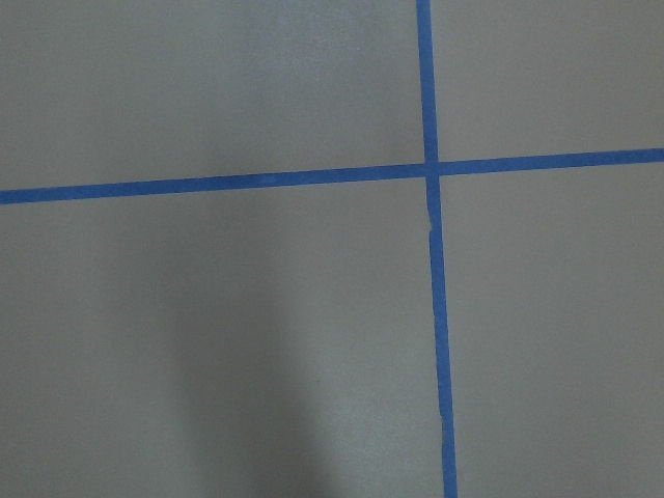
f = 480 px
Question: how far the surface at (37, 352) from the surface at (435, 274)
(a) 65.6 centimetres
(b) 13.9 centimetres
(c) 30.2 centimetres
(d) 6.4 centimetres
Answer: c

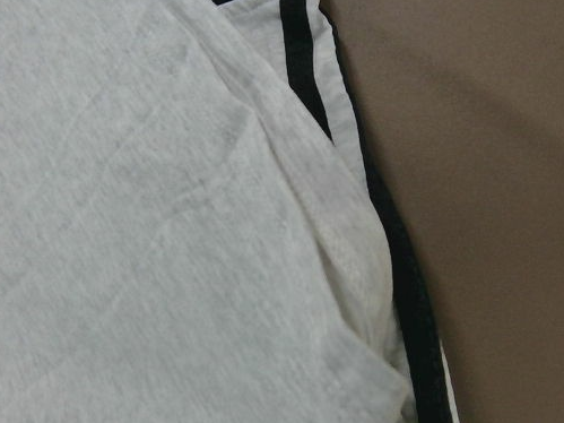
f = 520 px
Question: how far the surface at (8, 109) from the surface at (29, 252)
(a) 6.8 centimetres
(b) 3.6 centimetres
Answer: a

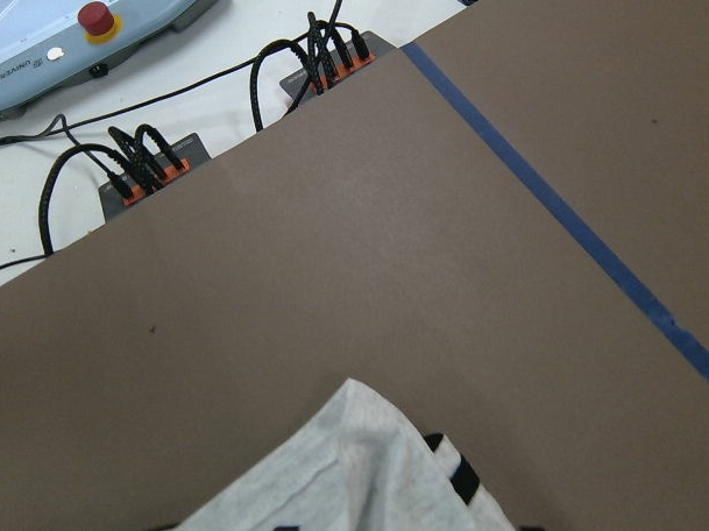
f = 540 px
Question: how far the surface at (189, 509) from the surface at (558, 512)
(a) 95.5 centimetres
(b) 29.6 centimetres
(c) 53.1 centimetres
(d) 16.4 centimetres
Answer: d

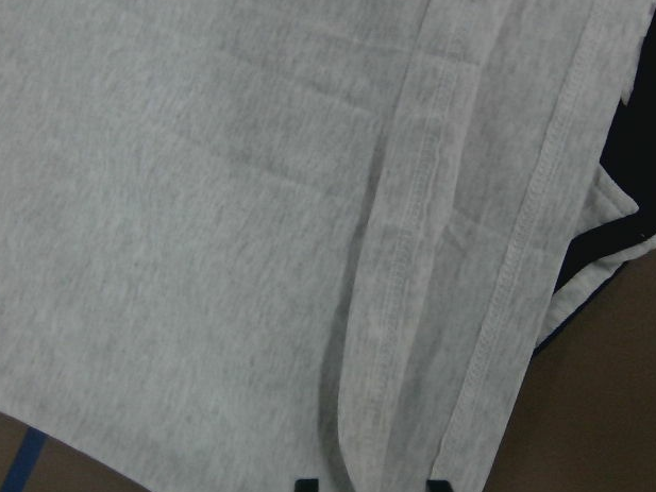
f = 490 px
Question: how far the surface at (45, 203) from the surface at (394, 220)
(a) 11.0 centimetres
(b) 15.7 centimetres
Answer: b

